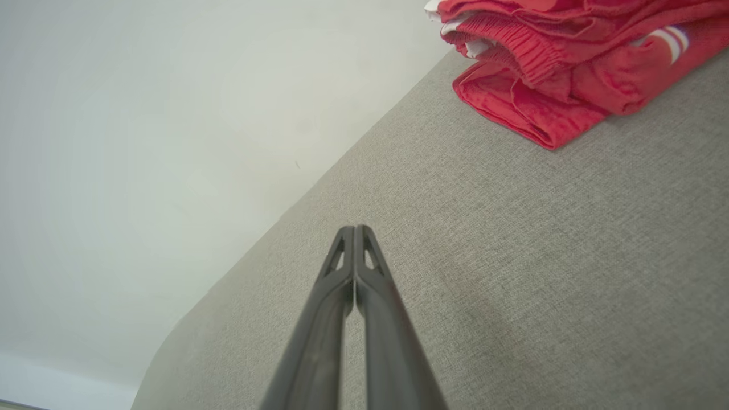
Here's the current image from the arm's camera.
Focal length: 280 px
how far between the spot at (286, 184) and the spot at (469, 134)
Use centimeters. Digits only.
50.1
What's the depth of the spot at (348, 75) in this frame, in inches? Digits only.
22.0
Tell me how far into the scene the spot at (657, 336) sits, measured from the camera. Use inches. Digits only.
4.2
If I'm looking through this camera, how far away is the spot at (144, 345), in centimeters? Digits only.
89.1
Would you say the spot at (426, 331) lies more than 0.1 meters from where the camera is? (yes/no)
Yes.
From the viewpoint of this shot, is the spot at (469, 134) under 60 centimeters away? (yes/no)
Yes.
